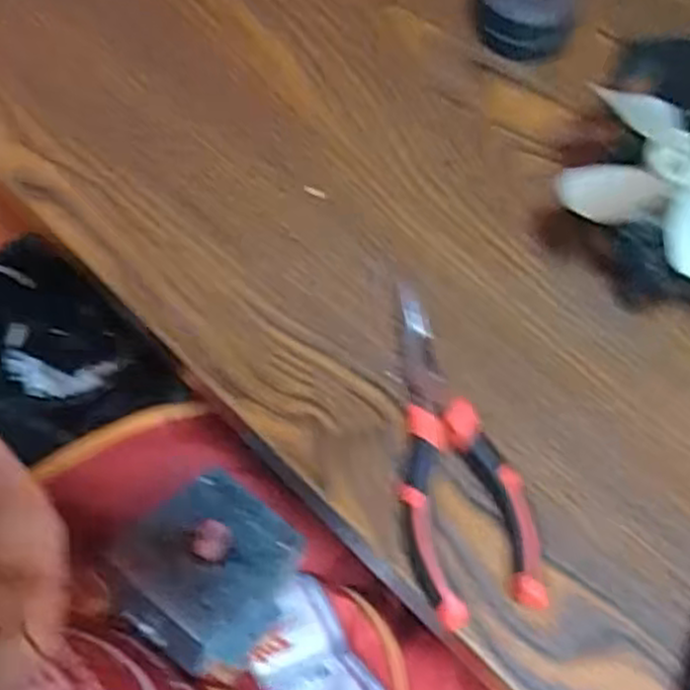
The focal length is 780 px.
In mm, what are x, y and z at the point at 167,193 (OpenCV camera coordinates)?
(-95, -81, 437)

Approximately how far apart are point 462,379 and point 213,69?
0.825 ft

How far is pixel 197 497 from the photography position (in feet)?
1.59

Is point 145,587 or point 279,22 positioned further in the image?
point 279,22

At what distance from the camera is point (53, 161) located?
1.482ft

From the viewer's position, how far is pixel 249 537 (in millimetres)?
472

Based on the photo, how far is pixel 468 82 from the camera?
44.8 cm

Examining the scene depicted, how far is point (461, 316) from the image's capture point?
0.38m

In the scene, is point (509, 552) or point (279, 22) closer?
point (509, 552)

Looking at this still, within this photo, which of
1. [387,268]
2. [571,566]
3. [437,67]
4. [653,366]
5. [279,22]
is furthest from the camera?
[279,22]

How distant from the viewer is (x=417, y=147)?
0.43m

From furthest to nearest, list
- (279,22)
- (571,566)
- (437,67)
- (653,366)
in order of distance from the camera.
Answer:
(279,22) > (437,67) > (653,366) > (571,566)

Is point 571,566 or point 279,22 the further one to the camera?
point 279,22

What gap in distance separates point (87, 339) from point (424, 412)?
2.691 feet

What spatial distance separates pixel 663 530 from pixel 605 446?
0.146 feet

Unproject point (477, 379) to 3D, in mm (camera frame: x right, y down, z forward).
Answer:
(63, 16, 361)

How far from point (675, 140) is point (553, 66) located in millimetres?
132

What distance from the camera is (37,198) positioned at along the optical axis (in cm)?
43.2

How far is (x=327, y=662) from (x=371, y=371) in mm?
234

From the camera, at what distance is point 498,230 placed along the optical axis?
402 mm

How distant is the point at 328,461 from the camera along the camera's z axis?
0.35m

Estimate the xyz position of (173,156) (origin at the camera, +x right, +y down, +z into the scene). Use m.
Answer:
(-0.093, -0.103, 0.447)

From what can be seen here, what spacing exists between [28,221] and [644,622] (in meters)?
0.91
